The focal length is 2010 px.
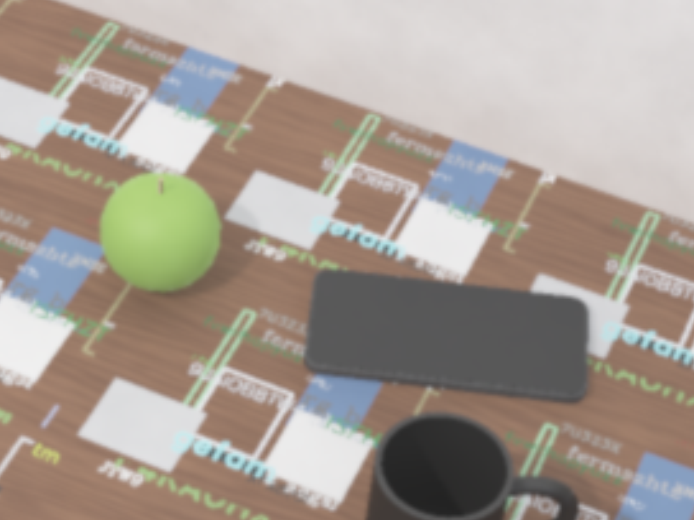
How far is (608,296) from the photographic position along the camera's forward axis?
113.0cm

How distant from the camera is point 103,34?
1.248 m

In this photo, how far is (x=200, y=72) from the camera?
1.231 m

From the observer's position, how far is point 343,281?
3.645ft

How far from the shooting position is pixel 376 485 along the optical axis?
0.938 m

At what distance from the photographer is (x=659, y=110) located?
1266 millimetres

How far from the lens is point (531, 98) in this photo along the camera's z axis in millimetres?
1301

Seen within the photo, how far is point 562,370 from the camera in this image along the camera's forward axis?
1079 mm
